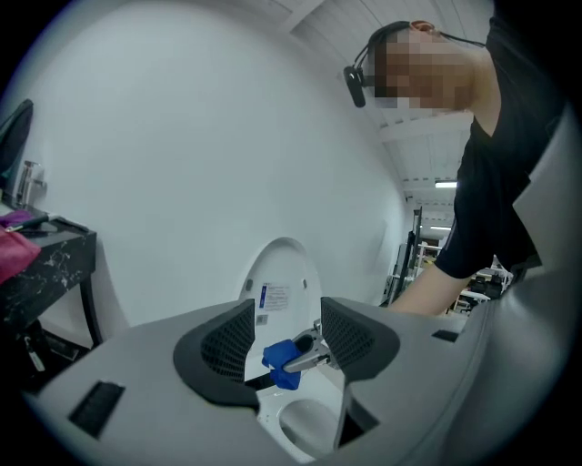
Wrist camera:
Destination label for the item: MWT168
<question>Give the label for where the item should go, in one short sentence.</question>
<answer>The item should go to the place labelled MWT168.</answer>
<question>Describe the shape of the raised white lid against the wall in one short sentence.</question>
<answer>The raised white lid is a tall oval with a rounded top.</answer>
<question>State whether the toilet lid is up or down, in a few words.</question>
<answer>It is up.</answer>
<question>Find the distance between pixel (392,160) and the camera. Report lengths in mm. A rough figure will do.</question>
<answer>About 1801 mm</answer>
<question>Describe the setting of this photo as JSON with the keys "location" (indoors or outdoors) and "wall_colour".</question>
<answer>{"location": "indoors", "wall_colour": "white"}</answer>
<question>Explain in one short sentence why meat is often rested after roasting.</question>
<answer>Resting lets the juices settle back through the meat so that fewer run out when it is cut.</answer>
